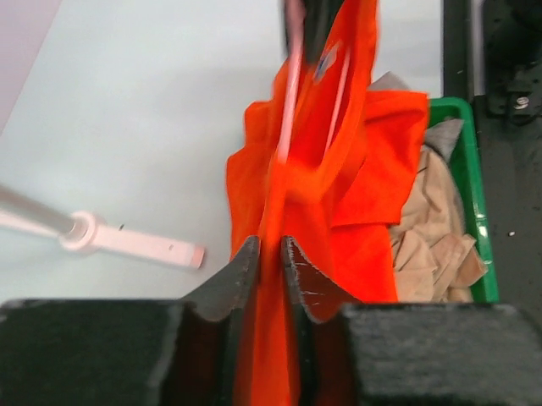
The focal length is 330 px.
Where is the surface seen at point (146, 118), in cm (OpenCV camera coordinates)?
(-19.9, -13.6, 51.7)

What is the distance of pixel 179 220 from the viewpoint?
1.479ft

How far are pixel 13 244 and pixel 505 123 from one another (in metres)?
0.699

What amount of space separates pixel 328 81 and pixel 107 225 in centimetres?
40.0

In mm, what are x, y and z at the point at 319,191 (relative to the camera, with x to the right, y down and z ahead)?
(24, -7, 170)

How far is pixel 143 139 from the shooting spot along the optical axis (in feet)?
1.655

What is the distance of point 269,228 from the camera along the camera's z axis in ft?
0.474

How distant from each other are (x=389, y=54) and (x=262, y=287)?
0.460 m

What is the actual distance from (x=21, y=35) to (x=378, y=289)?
723mm

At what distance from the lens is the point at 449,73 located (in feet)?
1.517

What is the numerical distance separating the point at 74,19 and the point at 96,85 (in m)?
0.184

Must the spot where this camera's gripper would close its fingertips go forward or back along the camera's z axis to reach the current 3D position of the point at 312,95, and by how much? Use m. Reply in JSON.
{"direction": "forward", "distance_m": 0.024}

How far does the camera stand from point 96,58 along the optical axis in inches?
22.88

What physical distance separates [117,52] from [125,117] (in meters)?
0.144

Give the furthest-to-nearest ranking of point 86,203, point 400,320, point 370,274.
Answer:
1. point 86,203
2. point 370,274
3. point 400,320

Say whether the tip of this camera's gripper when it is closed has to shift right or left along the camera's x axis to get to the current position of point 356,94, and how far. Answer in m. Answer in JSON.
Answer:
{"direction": "right", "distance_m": 0.047}

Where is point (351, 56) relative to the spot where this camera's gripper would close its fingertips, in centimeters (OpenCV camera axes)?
(4.3, -9.7, 2.6)

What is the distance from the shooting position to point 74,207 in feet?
1.595

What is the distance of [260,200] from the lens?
34.7cm

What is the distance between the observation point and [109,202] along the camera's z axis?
47.9 centimetres

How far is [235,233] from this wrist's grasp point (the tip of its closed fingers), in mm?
231

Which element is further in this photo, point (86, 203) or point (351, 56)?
point (86, 203)

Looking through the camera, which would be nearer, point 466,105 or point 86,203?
point 466,105

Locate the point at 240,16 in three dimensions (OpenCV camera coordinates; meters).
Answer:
(-0.056, -0.319, 0.554)

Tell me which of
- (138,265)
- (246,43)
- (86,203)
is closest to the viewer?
(138,265)

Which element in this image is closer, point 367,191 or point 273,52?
point 367,191

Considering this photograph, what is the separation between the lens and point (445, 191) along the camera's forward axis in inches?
13.99
